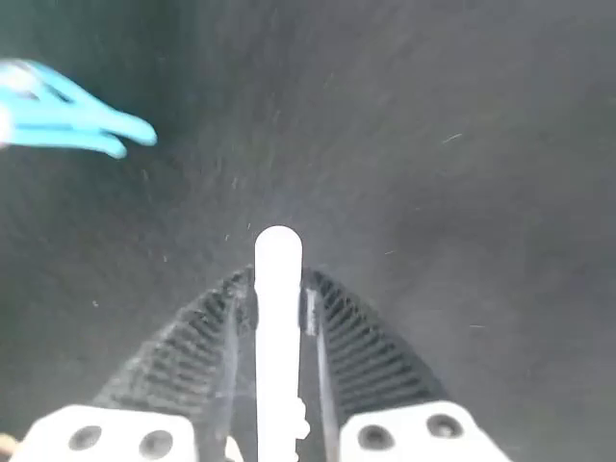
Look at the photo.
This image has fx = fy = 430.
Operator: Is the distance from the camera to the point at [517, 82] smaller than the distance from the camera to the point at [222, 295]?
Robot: No
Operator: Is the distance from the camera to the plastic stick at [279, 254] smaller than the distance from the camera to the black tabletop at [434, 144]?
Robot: Yes
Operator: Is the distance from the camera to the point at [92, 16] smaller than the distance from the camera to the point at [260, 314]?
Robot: No
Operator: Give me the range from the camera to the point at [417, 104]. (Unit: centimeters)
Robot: That's 17.5 cm.
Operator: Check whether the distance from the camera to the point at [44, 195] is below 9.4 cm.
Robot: No
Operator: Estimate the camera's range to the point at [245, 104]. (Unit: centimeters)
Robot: The camera is 17.2 cm from the point at [245, 104].
